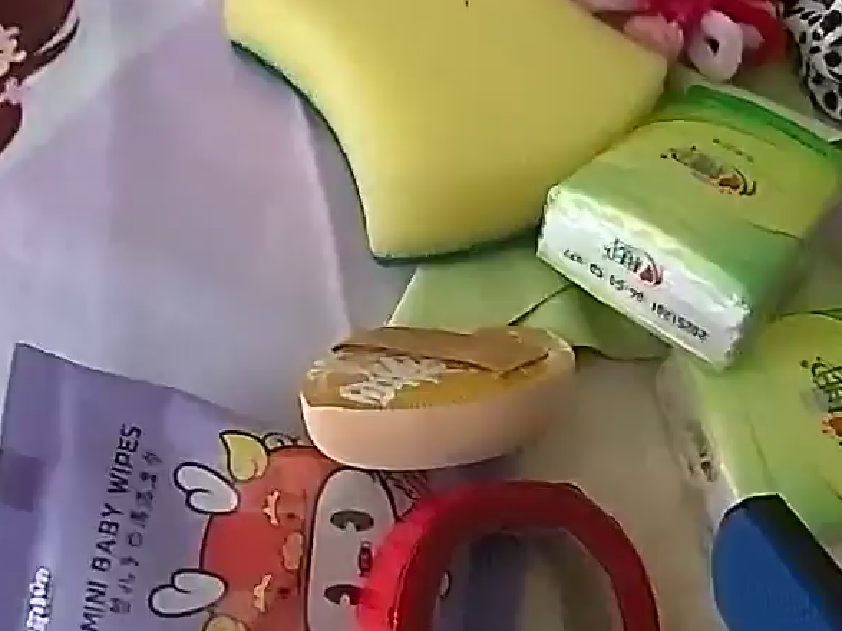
<question>If the purple wipes pack located at (141, 528) marks the destination, how far should the peach puff located at (435, 395) travel left/right, up/down and forward/back as the camera sees it?</question>
<answer>5.1 centimeters to the left, 2.6 centimeters down, 0.9 centimeters forward</answer>
<question>Which way across the photo must the yellow sponge be dragged so that it reaches the purple wipes pack? Answer right or left.</question>
<answer>left</answer>
<question>The yellow sponge stays where it is. Does the peach puff need to move up or down in the image to get there?</question>
<answer>up</answer>
